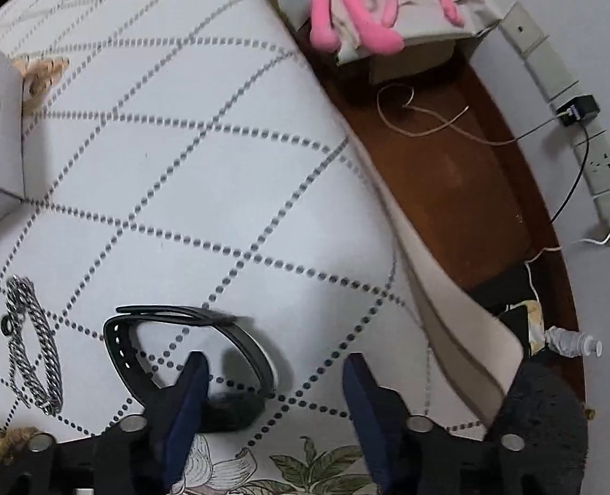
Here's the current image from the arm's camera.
Please tell me the depth of point (150,281) as seen from the camera. Roughly is fine. 138 millimeters, roughly.
Please tell me the depth of point (165,263) as seen from the camera. Roughly is fine. 140 millimeters, roughly.
Please tell me the depth of point (358,448) as seen from the camera. Roughly is fine. 131 millimeters, roughly.
Please tell me the depth of point (16,243) as seen from the camera. Roughly is fine. 138 millimeters, roughly.
Please tell me the depth of point (369,329) as seen from the camera. Roughly is fine. 138 millimeters, roughly.
Please tell me the depth of point (263,148) as seen from the camera. Roughly is fine. 148 millimeters, roughly.
Estimate the camera's range to point (40,236). Roughly is fine. I'd say 139 millimeters.
Say how far point (16,243) is from point (165,263). Roughly is fine. That's roughly 105 millimeters.
